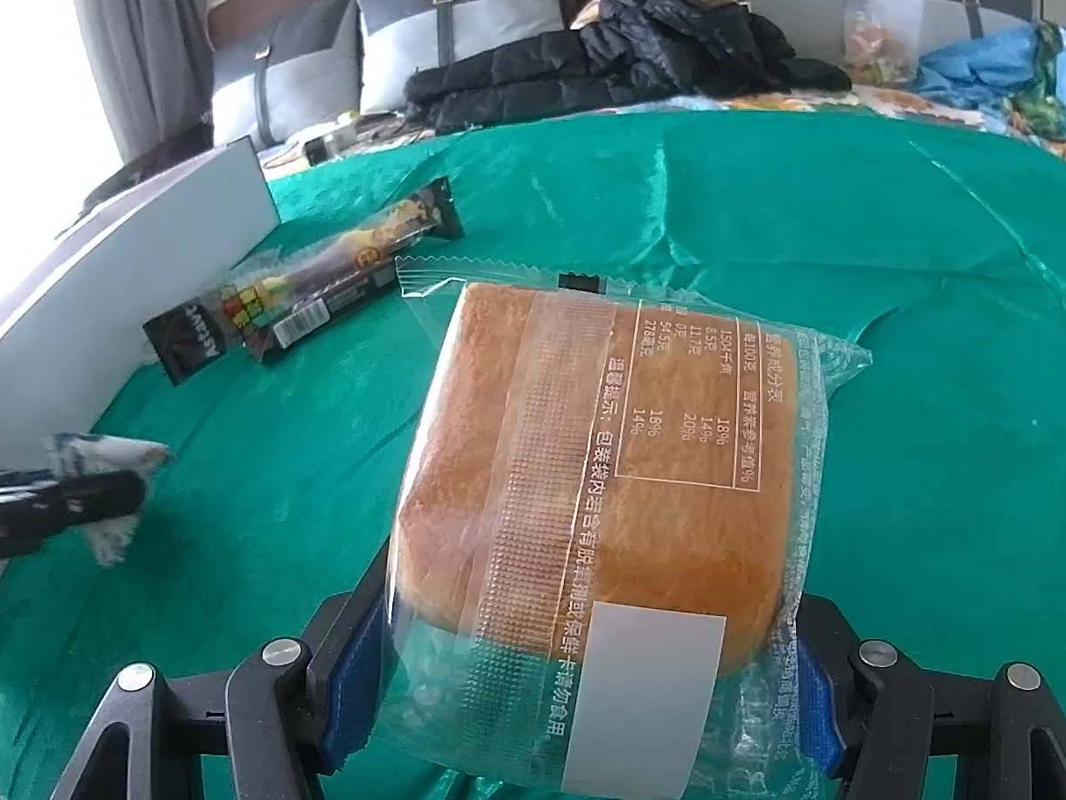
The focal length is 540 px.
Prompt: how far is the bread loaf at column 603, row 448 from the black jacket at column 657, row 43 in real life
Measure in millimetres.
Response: about 949 mm

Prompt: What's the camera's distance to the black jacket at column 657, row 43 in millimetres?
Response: about 787 mm

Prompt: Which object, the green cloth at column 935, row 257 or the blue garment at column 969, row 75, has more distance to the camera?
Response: the blue garment

